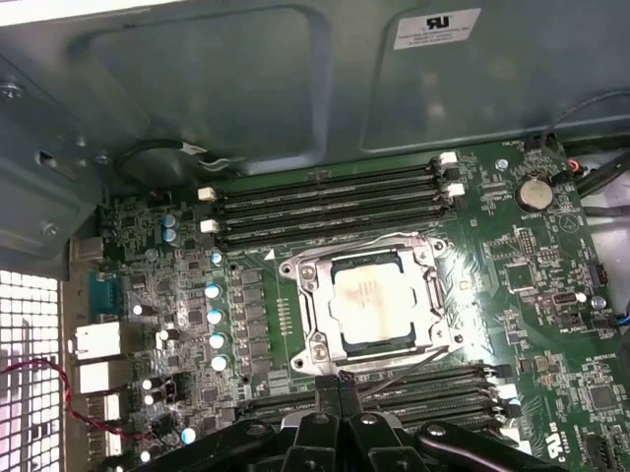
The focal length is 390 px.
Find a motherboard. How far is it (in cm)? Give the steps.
Pixel: (239, 289)
Edge pixels: (91, 302), (609, 306)
Apparent size = sqrt((609 - 91)^2 + (306 - 302)^2) = 518 px
Physical size ≈ 30.7 cm
Depth = focal length * physical size / apparent size = 390 * 30.7 / 518 = 23.1 cm
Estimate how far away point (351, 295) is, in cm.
22.7
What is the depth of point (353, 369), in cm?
22.5
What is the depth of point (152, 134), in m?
0.191
